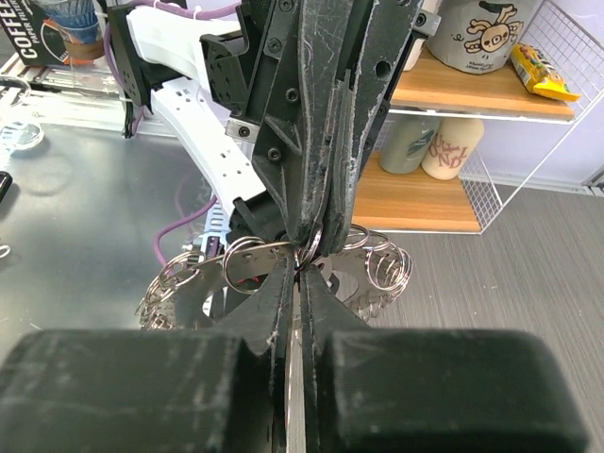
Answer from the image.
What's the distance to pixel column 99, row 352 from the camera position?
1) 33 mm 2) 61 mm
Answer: 1)
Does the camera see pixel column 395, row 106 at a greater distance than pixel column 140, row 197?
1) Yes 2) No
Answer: 2)
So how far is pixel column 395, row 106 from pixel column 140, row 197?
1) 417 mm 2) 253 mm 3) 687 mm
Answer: 1)
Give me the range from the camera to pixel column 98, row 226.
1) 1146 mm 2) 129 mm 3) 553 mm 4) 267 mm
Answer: 3)
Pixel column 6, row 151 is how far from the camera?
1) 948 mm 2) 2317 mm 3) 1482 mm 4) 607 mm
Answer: 4)
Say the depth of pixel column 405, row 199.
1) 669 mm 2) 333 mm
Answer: 1)
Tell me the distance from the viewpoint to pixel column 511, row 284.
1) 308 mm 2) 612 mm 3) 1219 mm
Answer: 2)
